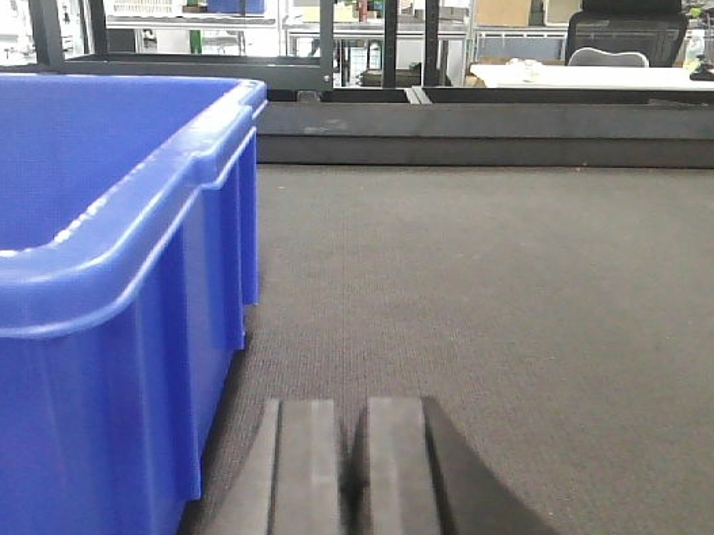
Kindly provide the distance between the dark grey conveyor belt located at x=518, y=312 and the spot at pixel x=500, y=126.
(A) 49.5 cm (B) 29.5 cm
A

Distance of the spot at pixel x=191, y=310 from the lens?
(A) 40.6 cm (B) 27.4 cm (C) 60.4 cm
B

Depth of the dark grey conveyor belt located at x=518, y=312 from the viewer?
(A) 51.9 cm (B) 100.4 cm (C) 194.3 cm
A

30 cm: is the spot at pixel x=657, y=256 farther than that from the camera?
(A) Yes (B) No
A

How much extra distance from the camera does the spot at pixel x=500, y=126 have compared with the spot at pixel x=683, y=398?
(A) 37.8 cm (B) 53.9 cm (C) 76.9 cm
B

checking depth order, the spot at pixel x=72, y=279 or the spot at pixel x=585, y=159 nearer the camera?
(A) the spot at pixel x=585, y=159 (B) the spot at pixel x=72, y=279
B

